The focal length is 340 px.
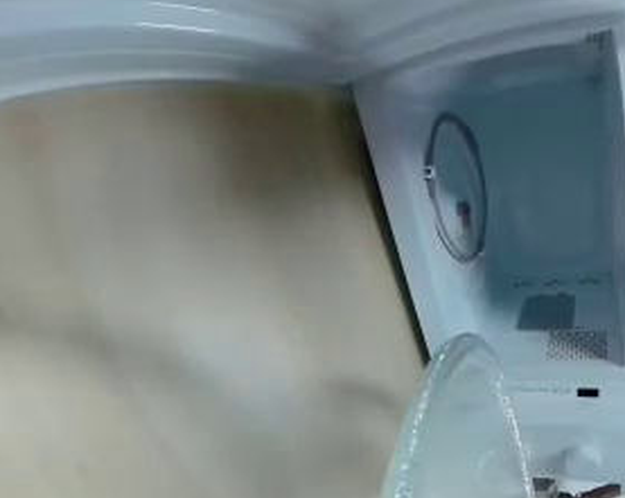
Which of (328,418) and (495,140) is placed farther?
(495,140)

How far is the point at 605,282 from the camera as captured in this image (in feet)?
1.178

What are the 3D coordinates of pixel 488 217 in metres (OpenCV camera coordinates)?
(0.239, -0.057, 0.454)

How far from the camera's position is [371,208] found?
1.095 ft

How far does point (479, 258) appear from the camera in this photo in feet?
1.381

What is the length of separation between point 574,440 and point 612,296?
0.712 feet

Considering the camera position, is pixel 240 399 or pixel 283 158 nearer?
pixel 240 399

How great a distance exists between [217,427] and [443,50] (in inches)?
11.14

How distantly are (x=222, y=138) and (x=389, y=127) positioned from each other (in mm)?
135

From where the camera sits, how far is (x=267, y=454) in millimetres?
204

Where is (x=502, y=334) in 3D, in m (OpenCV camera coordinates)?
(0.210, 0.090, 0.340)

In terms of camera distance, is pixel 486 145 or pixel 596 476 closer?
pixel 596 476

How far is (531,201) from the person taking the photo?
43.6cm

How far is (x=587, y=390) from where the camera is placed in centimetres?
22.5

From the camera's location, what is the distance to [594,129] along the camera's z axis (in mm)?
356

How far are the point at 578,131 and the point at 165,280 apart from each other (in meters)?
0.480

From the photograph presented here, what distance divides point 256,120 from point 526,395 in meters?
0.331

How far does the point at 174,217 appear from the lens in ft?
0.664

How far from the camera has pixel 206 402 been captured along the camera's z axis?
189 millimetres

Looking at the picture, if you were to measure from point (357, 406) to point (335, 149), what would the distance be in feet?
0.714

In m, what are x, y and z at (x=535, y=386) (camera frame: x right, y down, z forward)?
(0.209, 0.127, 0.262)
